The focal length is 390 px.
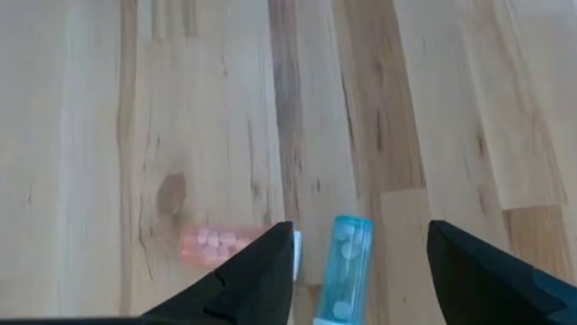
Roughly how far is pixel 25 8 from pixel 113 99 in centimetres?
9.1

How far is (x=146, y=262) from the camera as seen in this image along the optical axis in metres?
0.226

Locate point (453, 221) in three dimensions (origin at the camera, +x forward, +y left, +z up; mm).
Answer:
(222, -100, -36)

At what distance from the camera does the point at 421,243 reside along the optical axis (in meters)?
0.220

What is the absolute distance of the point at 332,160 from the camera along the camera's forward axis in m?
0.237

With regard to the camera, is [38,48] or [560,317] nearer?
[560,317]

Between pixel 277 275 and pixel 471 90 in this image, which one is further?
pixel 471 90

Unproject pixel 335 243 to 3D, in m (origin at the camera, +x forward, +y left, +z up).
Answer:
(0.212, -0.027, -0.045)

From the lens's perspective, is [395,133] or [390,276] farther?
[395,133]

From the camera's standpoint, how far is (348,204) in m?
0.229

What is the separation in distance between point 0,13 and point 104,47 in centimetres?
7.3

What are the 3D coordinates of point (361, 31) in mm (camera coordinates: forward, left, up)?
(260, -50, 89)

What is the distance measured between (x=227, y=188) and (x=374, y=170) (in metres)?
0.090

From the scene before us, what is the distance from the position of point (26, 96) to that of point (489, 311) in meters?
0.283

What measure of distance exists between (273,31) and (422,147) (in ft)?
0.410

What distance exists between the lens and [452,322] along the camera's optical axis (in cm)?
8.7

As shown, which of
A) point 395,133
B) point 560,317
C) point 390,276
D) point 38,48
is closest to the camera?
point 560,317

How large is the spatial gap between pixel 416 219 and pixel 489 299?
6.26 inches

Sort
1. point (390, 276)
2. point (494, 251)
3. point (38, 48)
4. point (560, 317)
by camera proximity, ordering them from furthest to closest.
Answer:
point (38, 48), point (390, 276), point (494, 251), point (560, 317)

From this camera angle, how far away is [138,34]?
26.6 cm

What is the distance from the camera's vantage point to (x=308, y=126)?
0.799ft

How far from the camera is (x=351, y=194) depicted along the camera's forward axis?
0.230 m

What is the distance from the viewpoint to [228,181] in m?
0.237
